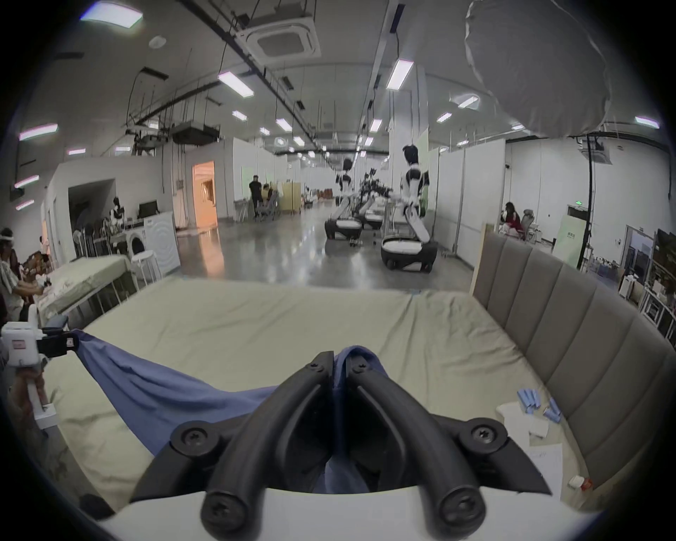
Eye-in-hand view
Find the distance between the surface at (273,201) and the camera. Use metres.
=> Estimated at 6.71 m.
For my depth test, please say which of the surface at (229,265) and the surface at (261,105) is the farther object.
=> The surface at (261,105) lies farther out.
How much distance separates the camera from the surface at (276,227)? Use metres.
=> Maybe 5.20 m.
Check if the surface at (364,219) is closer to camera than the surface at (385,192). (Y/N)
=> N
Let me know the depth of the surface at (290,221). Use metres.
=> That's 6.18 m.
